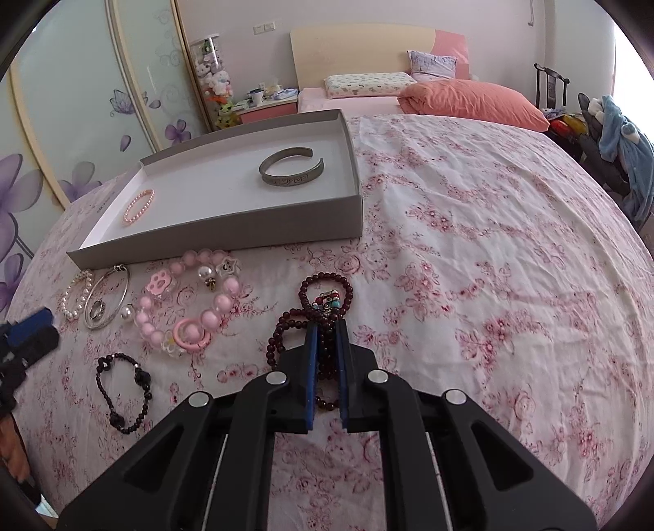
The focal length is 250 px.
Prompt: between the spot at pixel 251,76 and the spot at pixel 500,397 which is further from camera
A: the spot at pixel 500,397 B: the spot at pixel 251,76
Response: B: the spot at pixel 251,76

Prompt: What's the camera depth reading for the spot at pixel 301,311?
A: 13.8cm B: 4.2cm C: 7.6cm D: 2.3cm
Response: A: 13.8cm

Prompt: Would the spot at pixel 134,253 be more than 40cm from the camera in this shot?
A: No B: Yes
Response: A: No

Prompt: i need the depth for the spot at pixel 330,319
A: 12.7cm B: 6.5cm
Response: A: 12.7cm

Prompt: Report the depth difference of the spot at pixel 138,177 with respect to the spot at pixel 487,327.
A: 9.5cm B: 35.1cm C: 67.3cm D: 18.3cm
Response: D: 18.3cm

Prompt: distance from the spot at pixel 138,177 to the spot at pixel 134,253?
A: 12.1cm B: 22.2cm C: 40.8cm
Response: B: 22.2cm

Prompt: For the log: distance between the spot at pixel 500,397 and the spot at pixel 251,76?
A: 442.1cm B: 829.5cm C: 235.6cm
Response: C: 235.6cm

